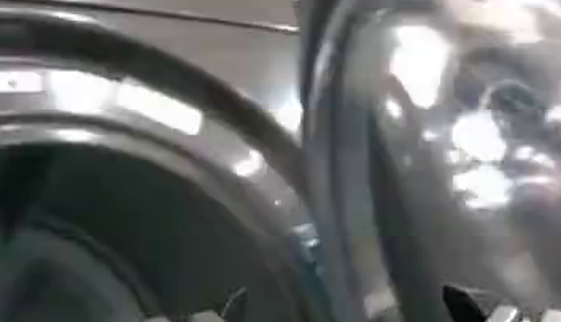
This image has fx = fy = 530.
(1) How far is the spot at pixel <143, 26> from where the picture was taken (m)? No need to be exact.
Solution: It's 0.46 meters away.
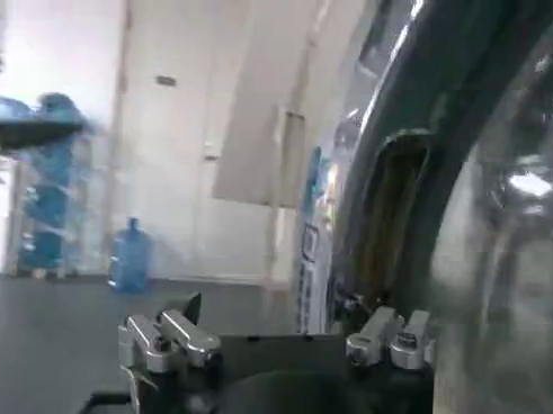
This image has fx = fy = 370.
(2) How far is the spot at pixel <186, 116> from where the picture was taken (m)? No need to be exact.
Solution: It's 3.12 meters away.
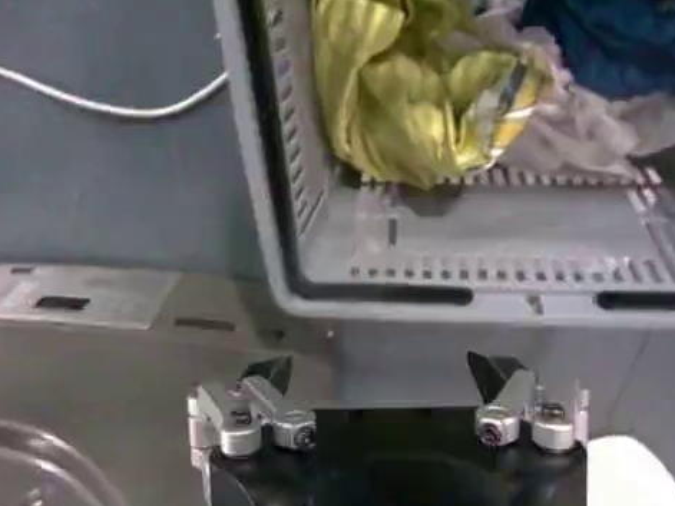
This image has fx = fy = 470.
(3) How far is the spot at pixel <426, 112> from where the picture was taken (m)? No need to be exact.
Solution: It's 0.50 meters away.
